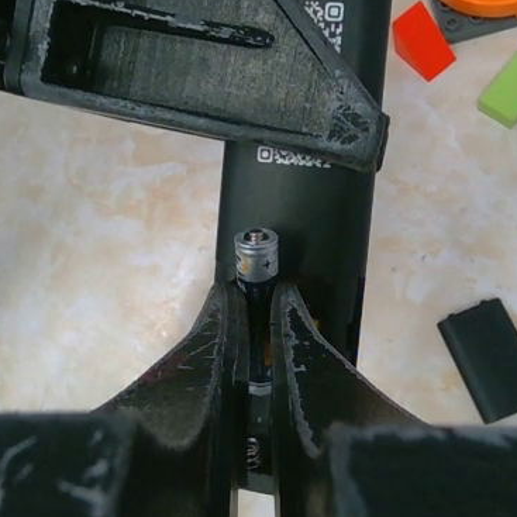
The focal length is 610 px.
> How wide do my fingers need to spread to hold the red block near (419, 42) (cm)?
3.0 cm or so.
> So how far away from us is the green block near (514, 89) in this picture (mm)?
382 mm.
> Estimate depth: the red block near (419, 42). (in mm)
The camera is 401 mm from the red block near (419, 42).
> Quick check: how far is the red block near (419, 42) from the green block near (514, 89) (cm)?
Close to 6.8 cm.
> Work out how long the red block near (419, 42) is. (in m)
Estimated 0.047 m.
